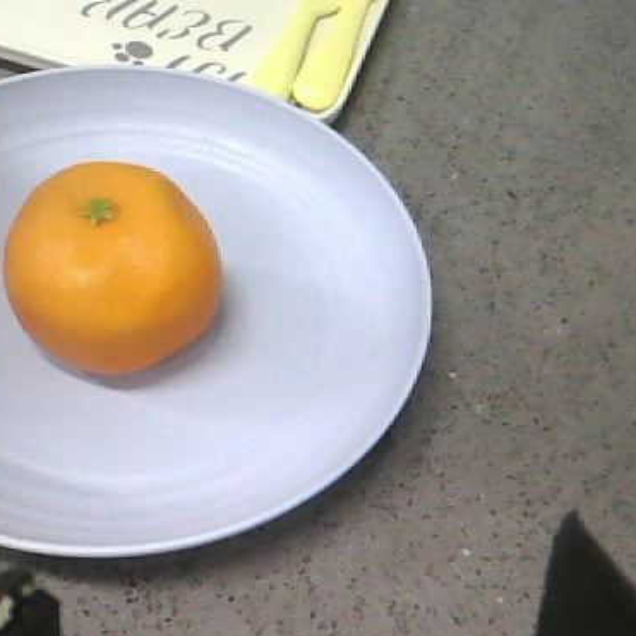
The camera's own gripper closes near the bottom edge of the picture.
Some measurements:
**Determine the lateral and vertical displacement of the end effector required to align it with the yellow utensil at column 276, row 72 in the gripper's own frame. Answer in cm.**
Shift 0.6 cm to the left and 7.1 cm up.

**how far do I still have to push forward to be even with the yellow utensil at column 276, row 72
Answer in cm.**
Looks like 34.2 cm.

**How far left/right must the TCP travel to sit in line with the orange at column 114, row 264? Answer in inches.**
Probably 2.2 in to the left.

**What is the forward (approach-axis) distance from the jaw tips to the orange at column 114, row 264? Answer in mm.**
169 mm or so.

